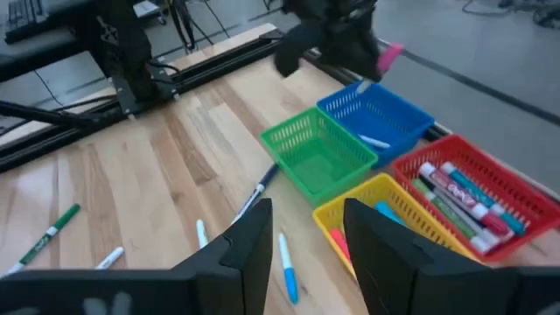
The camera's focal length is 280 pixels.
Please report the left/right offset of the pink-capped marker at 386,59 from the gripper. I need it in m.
Right: 0.112 m
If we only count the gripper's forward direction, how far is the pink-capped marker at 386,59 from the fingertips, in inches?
10.0 in
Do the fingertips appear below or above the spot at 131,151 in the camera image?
Below
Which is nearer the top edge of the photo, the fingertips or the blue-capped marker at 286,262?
The fingertips
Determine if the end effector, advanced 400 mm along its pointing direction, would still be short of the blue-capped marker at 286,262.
No
